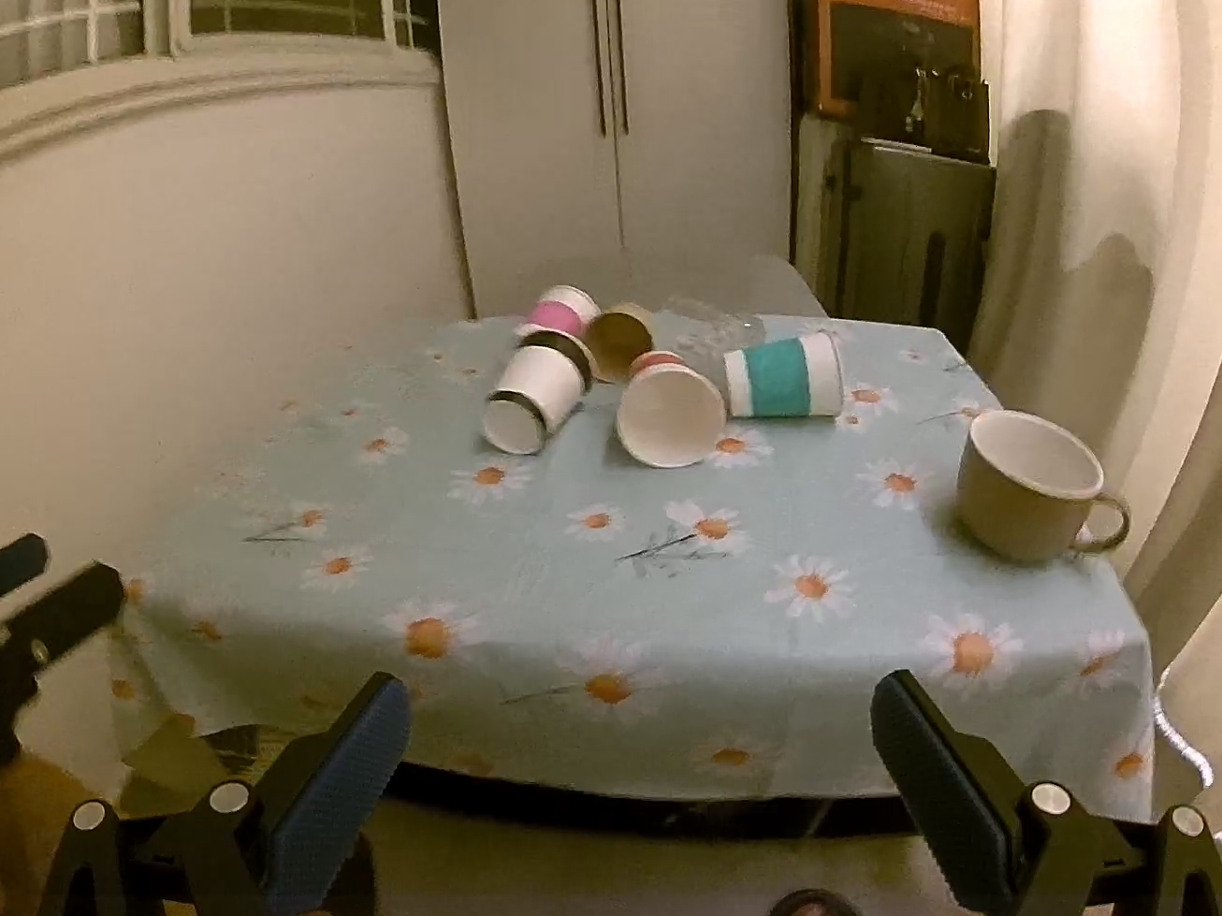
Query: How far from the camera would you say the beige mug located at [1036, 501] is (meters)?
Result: 0.28 m
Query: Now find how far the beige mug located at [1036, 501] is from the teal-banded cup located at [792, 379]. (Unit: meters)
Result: 0.21 m
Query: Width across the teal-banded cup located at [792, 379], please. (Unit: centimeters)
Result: 6 cm
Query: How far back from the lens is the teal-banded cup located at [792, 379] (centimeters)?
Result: 43 cm
